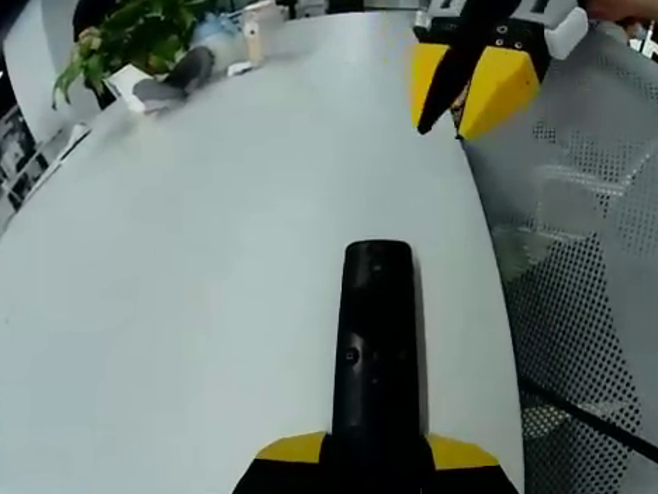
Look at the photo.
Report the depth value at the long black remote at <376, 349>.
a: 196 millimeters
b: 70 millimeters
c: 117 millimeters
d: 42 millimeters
c
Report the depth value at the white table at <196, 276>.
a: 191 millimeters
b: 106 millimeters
a
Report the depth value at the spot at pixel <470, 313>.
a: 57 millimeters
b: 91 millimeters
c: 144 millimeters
c
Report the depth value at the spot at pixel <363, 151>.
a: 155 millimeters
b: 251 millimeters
b
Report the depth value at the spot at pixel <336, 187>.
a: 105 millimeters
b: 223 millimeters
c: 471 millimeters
b
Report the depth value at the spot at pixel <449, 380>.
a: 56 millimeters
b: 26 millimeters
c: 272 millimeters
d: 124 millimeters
d
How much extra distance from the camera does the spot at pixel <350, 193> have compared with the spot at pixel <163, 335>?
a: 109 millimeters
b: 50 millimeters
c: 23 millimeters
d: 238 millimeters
b
